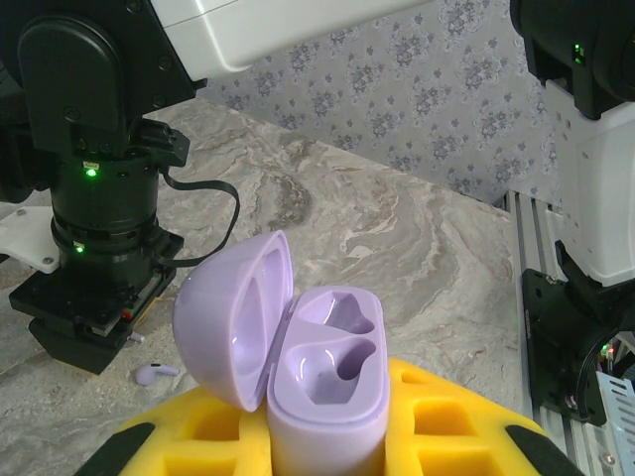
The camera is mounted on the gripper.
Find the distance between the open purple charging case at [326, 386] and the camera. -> approximately 2.8 inches
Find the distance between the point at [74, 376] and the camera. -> approximately 12.1 inches
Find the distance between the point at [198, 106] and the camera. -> approximately 26.3 inches
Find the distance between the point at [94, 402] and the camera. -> approximately 11.6 inches
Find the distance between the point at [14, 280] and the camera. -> approximately 14.0 inches
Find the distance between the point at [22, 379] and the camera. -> approximately 11.7 inches
